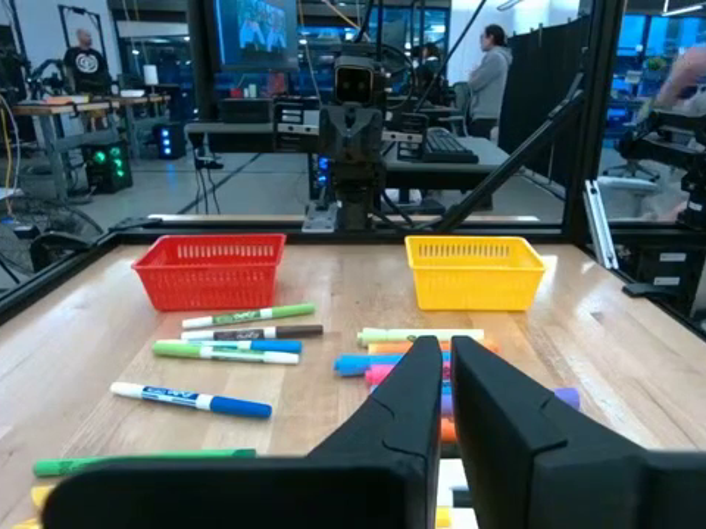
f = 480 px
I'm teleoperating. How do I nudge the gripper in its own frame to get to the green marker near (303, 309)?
109 mm left; 162 mm down; 375 mm forward
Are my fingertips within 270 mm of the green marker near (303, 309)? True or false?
false
